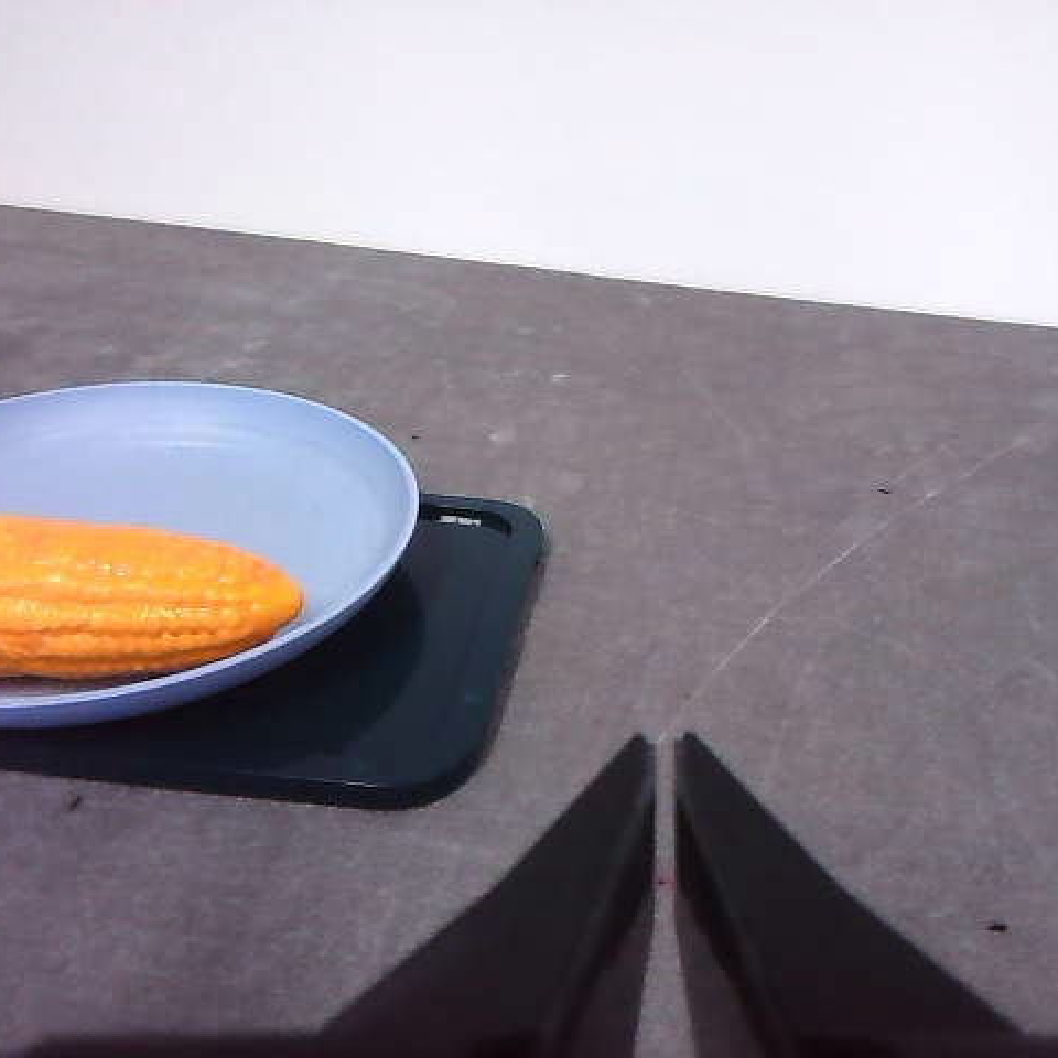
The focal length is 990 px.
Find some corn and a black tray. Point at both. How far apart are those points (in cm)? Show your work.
Corn: at (40, 596), depth ~ 27.6 cm
Black tray: at (384, 717), depth ~ 30.4 cm
Gap across the image ~ 9.6 cm
Depth gap = 30.4 - 27.6 = 2.8 cm
Straight-line distance = sqrt(gap across the image**2 + depth gap**2) = sqrt(9.6**2 + 2.8**2) = 10.0 cm
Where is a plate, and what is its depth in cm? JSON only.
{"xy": [267, 472], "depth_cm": 40.4}
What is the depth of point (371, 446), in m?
0.390
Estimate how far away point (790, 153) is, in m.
0.665
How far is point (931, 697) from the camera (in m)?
0.343
